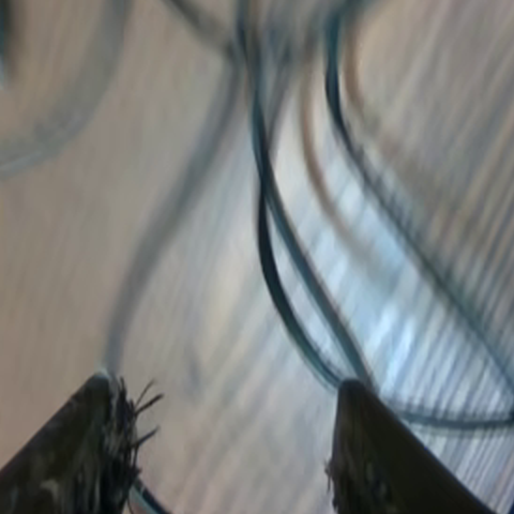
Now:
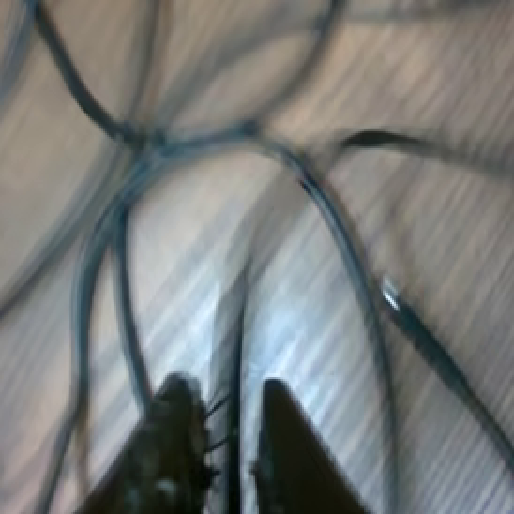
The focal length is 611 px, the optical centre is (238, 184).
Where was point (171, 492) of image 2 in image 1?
on the gripper
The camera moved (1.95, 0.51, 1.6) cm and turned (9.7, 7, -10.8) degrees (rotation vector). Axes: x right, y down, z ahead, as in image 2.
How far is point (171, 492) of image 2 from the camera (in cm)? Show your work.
Same point in image 1: it moves with the camera, so can't triangulate
Depth by eye: about 6.1 cm
